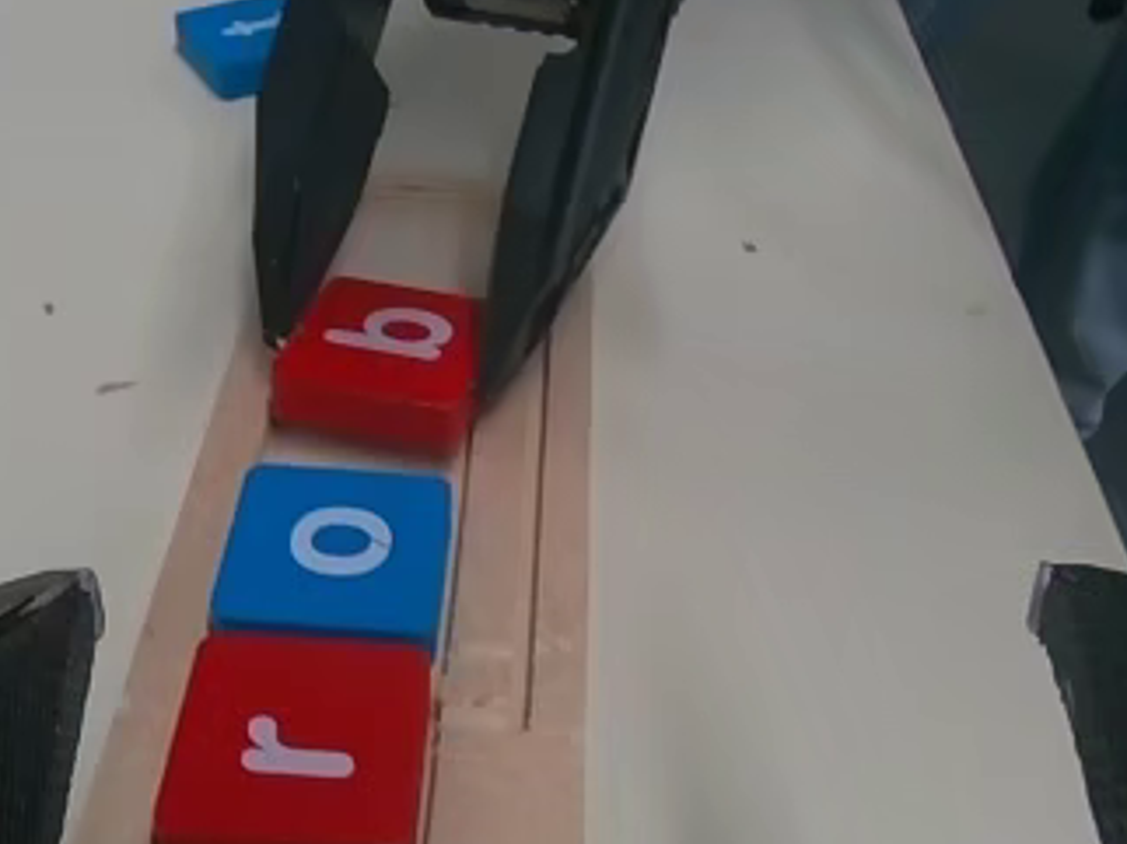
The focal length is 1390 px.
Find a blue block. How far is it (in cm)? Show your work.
Location: (337, 551)
Edge pixels: (227, 542), (447, 564)
Size in pixels = √((447 − 227)² + (564 − 542)²) = 221 px
Real size ≈ 3.1 cm
Depth = focal length × real size / size in pixels = 1390 × 3.1 / 221 = 19.5 cm
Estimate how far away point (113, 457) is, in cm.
22.5
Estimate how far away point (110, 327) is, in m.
0.25
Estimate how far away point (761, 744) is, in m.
0.19
